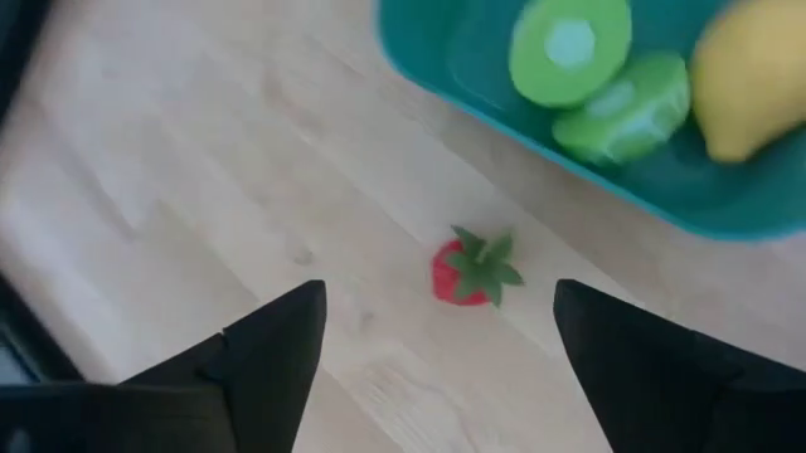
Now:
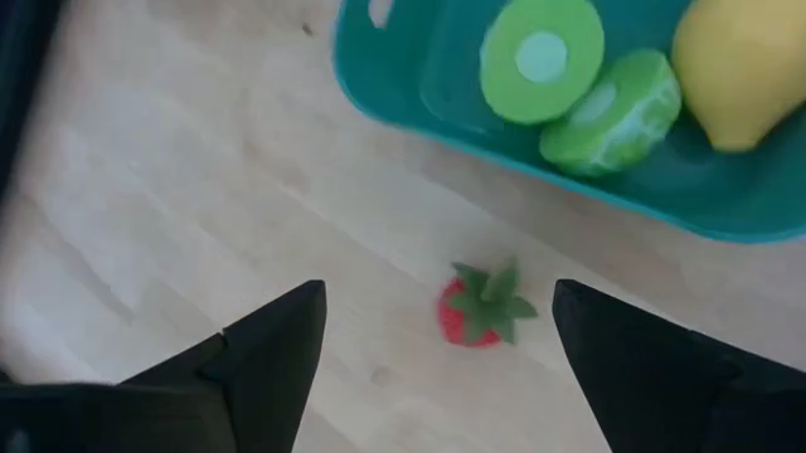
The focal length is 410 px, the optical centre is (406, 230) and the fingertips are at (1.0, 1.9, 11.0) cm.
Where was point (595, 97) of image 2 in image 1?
[612, 91]
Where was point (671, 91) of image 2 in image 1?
[683, 97]
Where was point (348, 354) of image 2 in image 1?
[339, 296]
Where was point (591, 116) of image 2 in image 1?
[606, 108]
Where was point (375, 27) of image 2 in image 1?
out of view
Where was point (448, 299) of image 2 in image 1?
[444, 257]
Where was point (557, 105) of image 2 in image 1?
[576, 92]
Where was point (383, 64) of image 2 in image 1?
[421, 25]
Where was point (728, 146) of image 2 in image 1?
[722, 156]
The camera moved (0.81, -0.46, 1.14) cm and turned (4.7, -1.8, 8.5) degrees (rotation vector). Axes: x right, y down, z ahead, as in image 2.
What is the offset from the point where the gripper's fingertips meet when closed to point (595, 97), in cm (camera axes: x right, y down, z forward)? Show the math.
Same point in image 1: (612, 91)
Lens distortion: small
With the camera's turn undone = (612, 91) rotated by (-4.7, 1.8, -8.5) degrees = (602, 96)
Parallax in x = 602 - 595 = 7 px, too small to triangulate
Estimated depth ≈ 14.5 cm
Right of the camera ≈ 6.8 cm
Down from the camera ≈ -4.8 cm
From the fingertips = (right, down, depth) - fingertips = (6.8, -4.8, 14.5) - (1.0, 1.9, 11.0) = (5.8, -6.7, 3.5) cm
Between the fingers? no
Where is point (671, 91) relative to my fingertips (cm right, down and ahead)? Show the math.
Same point in image 1: (683, 97)
Lens distortion: small
With the camera's turn undone = (683, 97) rotated by (-4.7, 1.8, -8.5) degrees = (674, 91)
Parallax in x = 674 - 671 = 3 px, too small to triangulate
Estimated depth ≈ 12.9 cm
Right of the camera ≈ 8.5 cm
Down from the camera ≈ -4.5 cm
From the fingertips = (right, down, depth) - fingertips = (8.5, -4.5, 12.9) - (1.0, 1.9, 11.0) = (7.5, -6.4, 1.9) cm
Between the fingers? no
